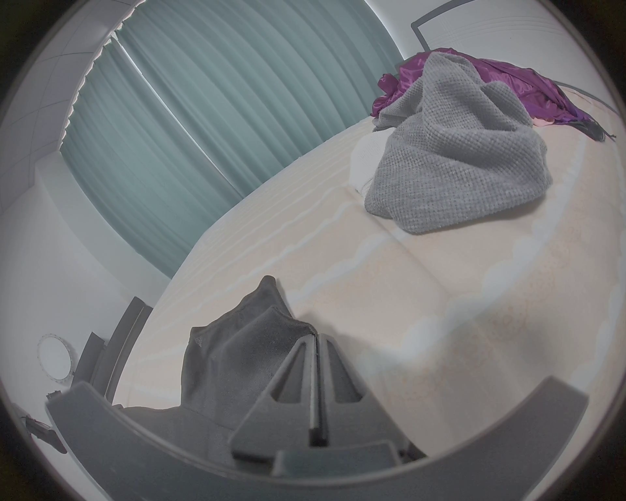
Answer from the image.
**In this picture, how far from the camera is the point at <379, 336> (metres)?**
0.085 metres or so.

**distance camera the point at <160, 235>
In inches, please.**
It's 61.6 inches away.

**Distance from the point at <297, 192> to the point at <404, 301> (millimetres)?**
Roughly 318 millimetres in a straight line.

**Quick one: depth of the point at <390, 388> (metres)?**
Estimated at 0.064 metres.

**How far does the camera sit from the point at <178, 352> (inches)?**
Looks like 7.7 inches.

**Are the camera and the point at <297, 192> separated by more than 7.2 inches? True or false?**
True

